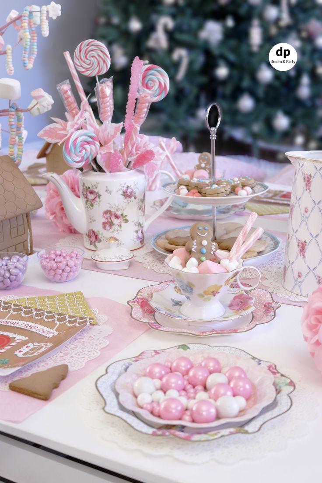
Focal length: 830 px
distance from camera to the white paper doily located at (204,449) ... 911 mm
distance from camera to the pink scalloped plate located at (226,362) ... 1020 mm
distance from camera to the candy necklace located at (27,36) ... 1392 mm
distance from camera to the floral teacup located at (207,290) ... 1143 mm
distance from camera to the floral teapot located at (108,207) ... 1440 mm
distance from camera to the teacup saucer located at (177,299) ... 1216 mm
